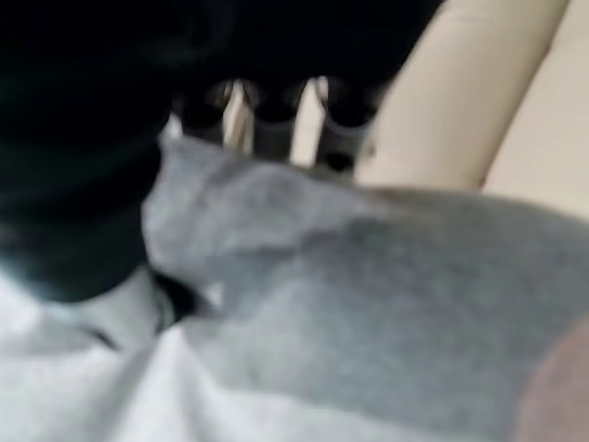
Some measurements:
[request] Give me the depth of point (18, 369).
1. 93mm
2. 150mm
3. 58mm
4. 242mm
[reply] 1
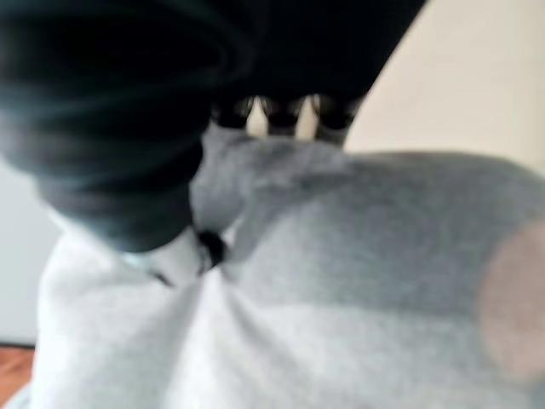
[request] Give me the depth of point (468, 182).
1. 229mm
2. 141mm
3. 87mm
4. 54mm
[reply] 3
